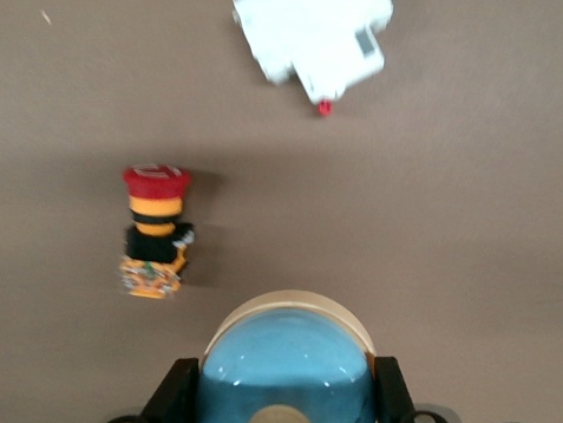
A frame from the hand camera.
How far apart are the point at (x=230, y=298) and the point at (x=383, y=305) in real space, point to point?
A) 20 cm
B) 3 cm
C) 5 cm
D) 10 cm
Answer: D
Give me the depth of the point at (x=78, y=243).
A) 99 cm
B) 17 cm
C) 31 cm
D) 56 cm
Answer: C
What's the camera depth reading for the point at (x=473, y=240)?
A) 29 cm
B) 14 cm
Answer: A
